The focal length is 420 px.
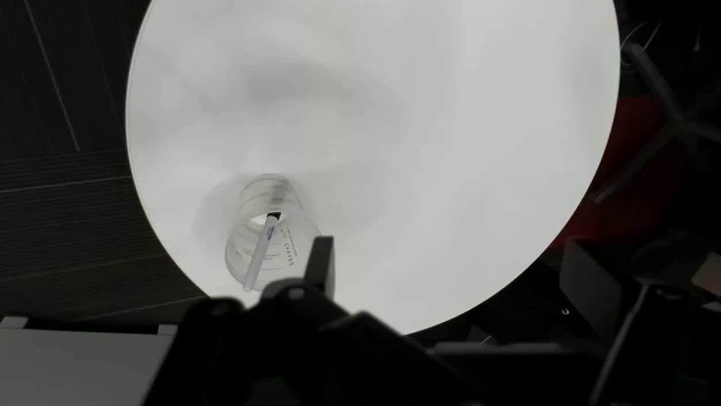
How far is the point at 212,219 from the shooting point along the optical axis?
0.489 meters

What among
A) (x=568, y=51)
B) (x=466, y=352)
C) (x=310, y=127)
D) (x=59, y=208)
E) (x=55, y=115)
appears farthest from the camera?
(x=59, y=208)

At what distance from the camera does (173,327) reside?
4.499 feet

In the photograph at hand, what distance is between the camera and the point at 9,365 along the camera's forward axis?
1065 mm

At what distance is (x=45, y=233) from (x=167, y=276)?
0.331 m

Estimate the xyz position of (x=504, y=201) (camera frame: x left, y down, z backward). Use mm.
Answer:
(-203, -2, -592)

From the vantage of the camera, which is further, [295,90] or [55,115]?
[55,115]

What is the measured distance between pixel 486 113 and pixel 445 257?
0.215 metres

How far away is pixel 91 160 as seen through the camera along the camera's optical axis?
3.583 feet

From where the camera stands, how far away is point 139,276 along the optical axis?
128.4 centimetres

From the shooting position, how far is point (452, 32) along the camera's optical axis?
459mm

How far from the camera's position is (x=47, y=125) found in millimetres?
1030

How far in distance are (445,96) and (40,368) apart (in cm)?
120.7

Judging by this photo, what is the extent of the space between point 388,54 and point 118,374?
44.88 inches

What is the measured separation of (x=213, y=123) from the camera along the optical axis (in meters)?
0.439

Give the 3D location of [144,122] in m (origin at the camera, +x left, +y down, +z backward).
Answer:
(0.214, -0.079, -0.423)

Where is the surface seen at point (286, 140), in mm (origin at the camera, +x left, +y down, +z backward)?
(82, -69, -467)

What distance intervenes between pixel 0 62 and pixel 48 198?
1.113 feet

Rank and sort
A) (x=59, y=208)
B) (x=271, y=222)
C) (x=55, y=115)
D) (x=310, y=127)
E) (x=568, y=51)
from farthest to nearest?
(x=59, y=208)
(x=55, y=115)
(x=568, y=51)
(x=310, y=127)
(x=271, y=222)

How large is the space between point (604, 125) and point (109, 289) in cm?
133.8

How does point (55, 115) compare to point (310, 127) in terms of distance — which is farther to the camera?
point (55, 115)

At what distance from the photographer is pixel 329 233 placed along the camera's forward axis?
540mm
